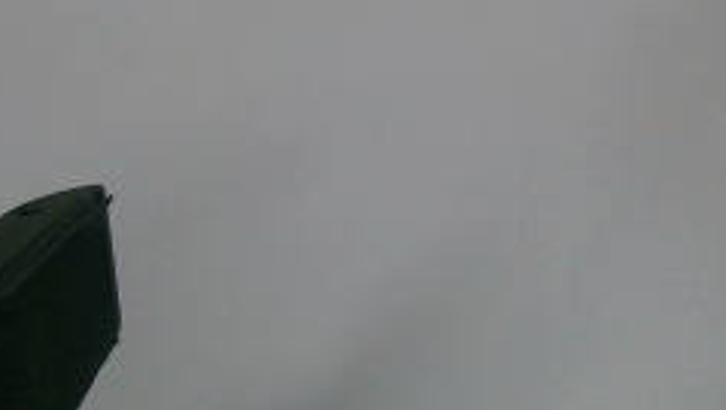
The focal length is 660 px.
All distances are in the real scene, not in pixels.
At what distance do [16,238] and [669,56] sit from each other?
0.872ft

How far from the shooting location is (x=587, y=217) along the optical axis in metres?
0.208

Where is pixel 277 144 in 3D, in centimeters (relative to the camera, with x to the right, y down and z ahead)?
(-2.8, -2.0, 21.4)

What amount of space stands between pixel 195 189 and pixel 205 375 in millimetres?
60

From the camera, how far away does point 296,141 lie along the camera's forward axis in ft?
0.709

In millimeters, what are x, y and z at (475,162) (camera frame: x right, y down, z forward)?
(37, -14, 219)

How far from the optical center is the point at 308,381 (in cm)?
16.3

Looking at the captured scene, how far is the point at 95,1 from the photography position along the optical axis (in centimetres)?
25.5

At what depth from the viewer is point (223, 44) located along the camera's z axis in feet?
0.804

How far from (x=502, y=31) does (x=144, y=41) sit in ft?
0.468

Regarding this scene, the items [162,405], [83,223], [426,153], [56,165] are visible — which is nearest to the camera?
[83,223]

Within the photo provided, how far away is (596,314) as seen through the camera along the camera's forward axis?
0.185 m

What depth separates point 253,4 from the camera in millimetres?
264

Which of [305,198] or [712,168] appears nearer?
[305,198]

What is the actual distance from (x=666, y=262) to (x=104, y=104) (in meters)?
0.186

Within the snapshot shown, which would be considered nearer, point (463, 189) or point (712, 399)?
point (712, 399)

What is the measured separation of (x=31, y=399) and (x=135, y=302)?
10.3cm

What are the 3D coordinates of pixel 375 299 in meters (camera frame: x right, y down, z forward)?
(0.003, 0.025, 0.180)

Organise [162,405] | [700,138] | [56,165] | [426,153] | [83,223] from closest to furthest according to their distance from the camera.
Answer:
1. [83,223]
2. [162,405]
3. [56,165]
4. [426,153]
5. [700,138]

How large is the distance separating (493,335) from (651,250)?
62mm

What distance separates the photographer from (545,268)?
0.193 meters

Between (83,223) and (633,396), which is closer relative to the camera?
(83,223)

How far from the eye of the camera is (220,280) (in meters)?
0.179
